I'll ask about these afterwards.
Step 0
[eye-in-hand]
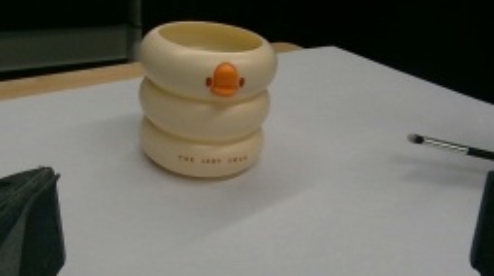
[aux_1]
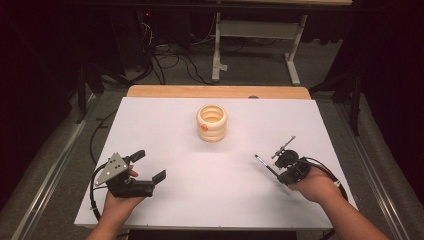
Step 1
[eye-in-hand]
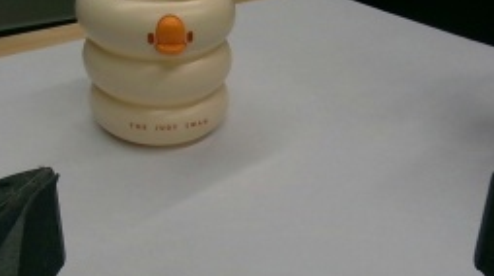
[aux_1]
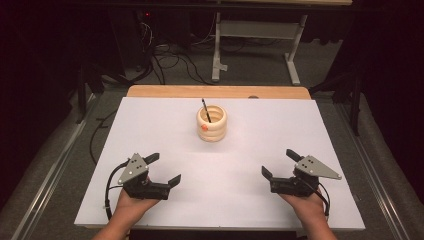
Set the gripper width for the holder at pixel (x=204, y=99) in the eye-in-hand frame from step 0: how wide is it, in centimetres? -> 9.6 centimeters
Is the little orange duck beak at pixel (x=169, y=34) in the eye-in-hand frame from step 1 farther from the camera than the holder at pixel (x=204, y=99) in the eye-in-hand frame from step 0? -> No
